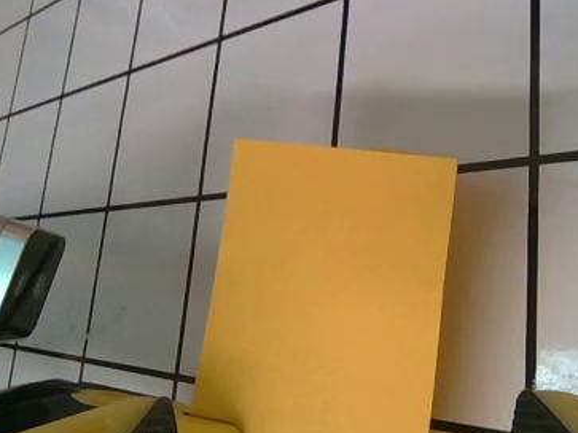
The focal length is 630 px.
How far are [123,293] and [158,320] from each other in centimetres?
4.3

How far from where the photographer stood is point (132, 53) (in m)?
0.456

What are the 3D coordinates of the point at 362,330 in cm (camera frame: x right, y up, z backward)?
(2.6, -4.0, -22.0)

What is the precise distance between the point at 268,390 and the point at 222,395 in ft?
0.068

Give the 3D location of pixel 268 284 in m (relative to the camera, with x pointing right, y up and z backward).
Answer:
(-0.007, -0.025, -0.238)

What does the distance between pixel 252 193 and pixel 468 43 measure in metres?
0.112

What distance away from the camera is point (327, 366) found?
22.6 cm

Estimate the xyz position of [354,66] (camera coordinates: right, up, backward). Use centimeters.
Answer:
(3.2, 7.3, -30.3)

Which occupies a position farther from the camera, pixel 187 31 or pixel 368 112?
pixel 187 31

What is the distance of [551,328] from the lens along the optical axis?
214 millimetres

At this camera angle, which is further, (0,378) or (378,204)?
(0,378)

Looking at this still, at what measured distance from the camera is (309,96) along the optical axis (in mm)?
320

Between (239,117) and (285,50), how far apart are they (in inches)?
1.81

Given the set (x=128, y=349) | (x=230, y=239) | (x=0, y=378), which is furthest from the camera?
(x=0, y=378)

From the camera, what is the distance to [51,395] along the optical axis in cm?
23.8

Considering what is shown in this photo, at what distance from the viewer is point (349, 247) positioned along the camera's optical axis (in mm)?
223

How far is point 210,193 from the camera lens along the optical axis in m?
0.360

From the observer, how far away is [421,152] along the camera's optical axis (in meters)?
0.266

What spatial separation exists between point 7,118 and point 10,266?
0.420m

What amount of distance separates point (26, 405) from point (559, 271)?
0.192 m

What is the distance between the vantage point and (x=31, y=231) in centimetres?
22.9

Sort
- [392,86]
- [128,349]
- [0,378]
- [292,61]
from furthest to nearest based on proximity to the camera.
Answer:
[0,378], [128,349], [292,61], [392,86]

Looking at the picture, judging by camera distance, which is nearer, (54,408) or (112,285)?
(54,408)
